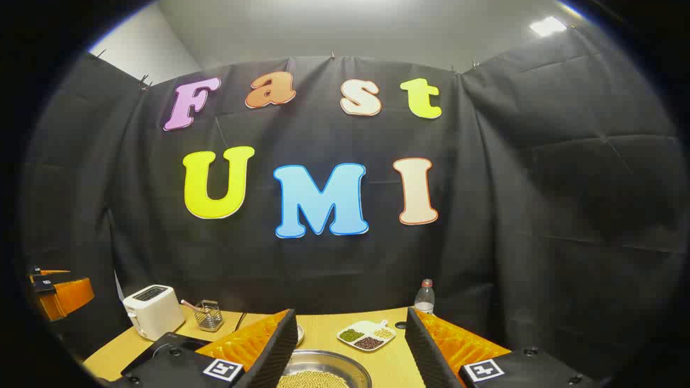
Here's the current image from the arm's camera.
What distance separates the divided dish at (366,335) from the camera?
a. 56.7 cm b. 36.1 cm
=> a. 56.7 cm
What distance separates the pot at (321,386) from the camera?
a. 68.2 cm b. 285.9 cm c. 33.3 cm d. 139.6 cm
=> c. 33.3 cm
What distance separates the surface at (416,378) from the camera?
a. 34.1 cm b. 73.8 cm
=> a. 34.1 cm
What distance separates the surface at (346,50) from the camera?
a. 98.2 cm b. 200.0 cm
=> a. 98.2 cm
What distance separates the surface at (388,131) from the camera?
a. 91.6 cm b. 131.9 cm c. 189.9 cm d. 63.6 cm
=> a. 91.6 cm
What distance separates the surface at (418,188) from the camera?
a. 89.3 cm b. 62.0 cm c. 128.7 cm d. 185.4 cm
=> a. 89.3 cm
